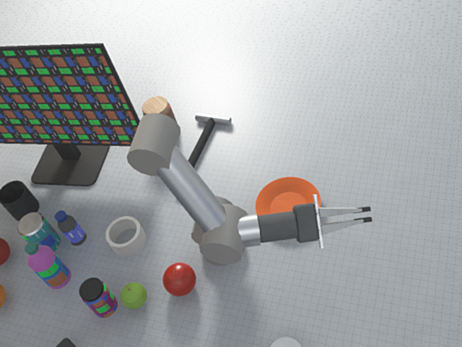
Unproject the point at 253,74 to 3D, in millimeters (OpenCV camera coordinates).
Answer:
(71, -316, 1808)

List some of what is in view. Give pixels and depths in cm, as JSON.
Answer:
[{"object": "hammer", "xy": [206, 133], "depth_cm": 166.0}, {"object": "can", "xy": [38, 230], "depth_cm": 145.6}]

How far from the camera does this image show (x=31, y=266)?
1.378 metres

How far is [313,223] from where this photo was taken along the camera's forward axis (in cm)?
117.3

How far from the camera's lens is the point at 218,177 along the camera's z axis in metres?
1.581

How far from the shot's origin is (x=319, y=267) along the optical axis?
135.1 cm

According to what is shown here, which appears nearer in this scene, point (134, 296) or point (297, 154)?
point (134, 296)

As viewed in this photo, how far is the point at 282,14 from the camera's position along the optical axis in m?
1.965

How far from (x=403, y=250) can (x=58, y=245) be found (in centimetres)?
90.2

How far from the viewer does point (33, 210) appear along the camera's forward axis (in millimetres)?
1621

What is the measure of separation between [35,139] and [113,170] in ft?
0.802

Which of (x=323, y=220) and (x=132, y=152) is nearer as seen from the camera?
(x=132, y=152)

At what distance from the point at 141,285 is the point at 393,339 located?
59.6cm

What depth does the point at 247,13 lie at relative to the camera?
2007 mm

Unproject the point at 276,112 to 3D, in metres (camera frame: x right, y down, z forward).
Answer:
(0.137, -0.183, 1.687)

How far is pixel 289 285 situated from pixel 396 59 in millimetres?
812

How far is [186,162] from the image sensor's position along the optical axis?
44.91 inches

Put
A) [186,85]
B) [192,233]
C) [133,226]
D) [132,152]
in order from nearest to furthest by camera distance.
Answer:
[132,152], [192,233], [133,226], [186,85]
